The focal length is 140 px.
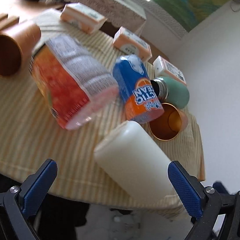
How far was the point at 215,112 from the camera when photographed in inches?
33.77

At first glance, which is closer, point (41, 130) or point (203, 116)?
point (41, 130)

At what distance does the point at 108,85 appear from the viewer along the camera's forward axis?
5.19 inches

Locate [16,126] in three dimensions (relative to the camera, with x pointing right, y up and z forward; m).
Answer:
(-0.128, -0.008, 0.133)

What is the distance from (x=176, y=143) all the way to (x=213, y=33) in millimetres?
1581

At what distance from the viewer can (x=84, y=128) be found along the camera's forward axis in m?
0.191

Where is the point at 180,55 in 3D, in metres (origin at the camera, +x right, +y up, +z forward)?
(0.780, 0.816, 1.459)

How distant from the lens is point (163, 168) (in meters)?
0.149

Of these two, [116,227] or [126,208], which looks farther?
[116,227]

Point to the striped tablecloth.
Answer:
[2, 124]

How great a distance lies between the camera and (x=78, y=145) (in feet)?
0.574

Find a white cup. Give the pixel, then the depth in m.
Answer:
(132, 158), 0.141 m

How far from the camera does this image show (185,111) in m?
0.414

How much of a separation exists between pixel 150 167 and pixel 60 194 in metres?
0.111

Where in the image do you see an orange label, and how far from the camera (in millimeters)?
[70,82], 118 millimeters

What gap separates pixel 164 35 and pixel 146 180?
179.6 cm

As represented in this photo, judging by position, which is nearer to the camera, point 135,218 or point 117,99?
point 117,99

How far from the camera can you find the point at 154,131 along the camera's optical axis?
27.7cm

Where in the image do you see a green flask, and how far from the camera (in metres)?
(174, 90), 0.271 metres

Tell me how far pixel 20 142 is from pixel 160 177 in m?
0.173

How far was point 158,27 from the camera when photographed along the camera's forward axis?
134.0cm

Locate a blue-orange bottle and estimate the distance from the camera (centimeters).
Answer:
(134,87), 21.8 centimeters
